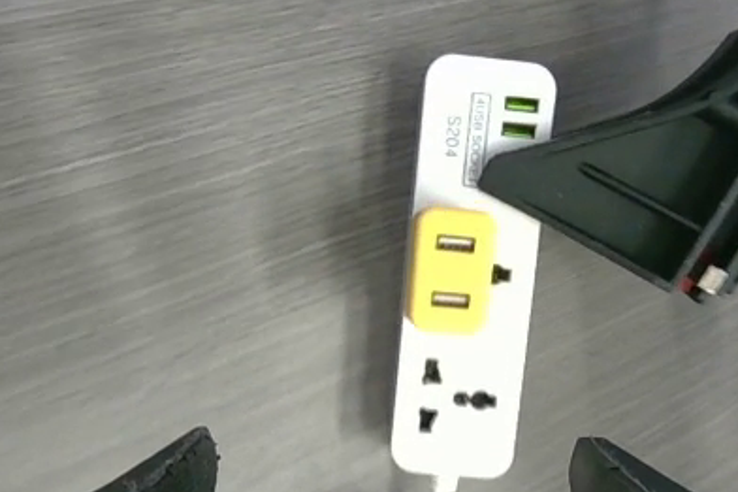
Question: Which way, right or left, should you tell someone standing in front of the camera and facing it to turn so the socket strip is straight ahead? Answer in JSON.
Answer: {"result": "left"}

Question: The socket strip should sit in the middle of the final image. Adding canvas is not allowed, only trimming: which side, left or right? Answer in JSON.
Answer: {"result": "left"}

